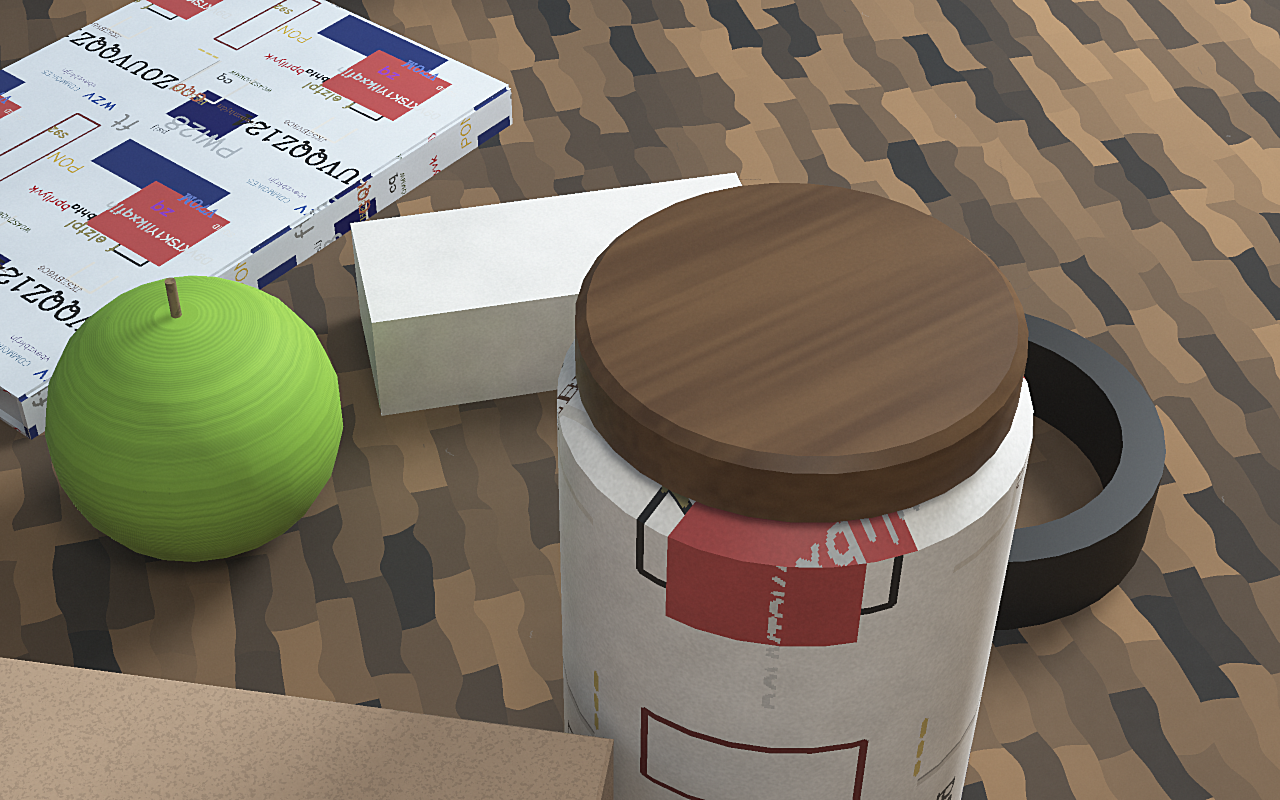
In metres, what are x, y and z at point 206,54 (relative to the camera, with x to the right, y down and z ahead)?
(-0.142, -0.113, 0.637)

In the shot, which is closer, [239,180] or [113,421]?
[113,421]

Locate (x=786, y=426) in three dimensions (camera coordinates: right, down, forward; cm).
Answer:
(2.4, 0.4, 31.6)

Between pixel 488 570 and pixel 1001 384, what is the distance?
0.20 m

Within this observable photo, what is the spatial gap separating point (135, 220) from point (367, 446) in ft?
0.36

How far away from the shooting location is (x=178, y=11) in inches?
25.87

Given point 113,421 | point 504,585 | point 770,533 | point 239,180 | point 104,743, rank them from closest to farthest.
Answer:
point 770,533 → point 104,743 → point 113,421 → point 504,585 → point 239,180

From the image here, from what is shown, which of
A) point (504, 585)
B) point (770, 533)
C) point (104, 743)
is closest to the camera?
point (770, 533)

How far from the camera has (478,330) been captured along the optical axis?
517 mm

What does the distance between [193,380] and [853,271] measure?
173 mm

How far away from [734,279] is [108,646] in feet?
0.67

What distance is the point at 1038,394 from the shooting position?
1.727 ft

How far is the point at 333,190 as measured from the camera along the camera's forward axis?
58.2 centimetres

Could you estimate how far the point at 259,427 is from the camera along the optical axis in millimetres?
451

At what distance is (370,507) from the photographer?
0.50 metres

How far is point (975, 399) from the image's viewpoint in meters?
0.32

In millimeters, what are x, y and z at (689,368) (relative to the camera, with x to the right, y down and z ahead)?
(8, -5, 326)

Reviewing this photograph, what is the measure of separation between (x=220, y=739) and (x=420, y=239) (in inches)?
7.86

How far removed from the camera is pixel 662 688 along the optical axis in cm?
35.1

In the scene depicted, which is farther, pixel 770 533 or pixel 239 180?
pixel 239 180

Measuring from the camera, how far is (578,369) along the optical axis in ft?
1.11

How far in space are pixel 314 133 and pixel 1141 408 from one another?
26.6 cm
